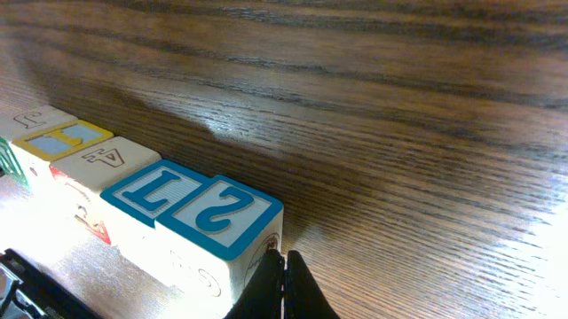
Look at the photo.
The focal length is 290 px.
Where along the depth axis is the surface at 361,25, counting from the camera? Report lengths in centimetres. Just the number.
Answer: 6.2
Where in the image do you see the blue-marked end cube, and how far from the camera (in centimetres)?
Answer: 222,217, 8.8 centimetres
So how far away from us is the surface at 251,143 in this picture? Report lengths in centimetres. Just the number.
Answer: 9.4
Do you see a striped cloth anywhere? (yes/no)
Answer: no
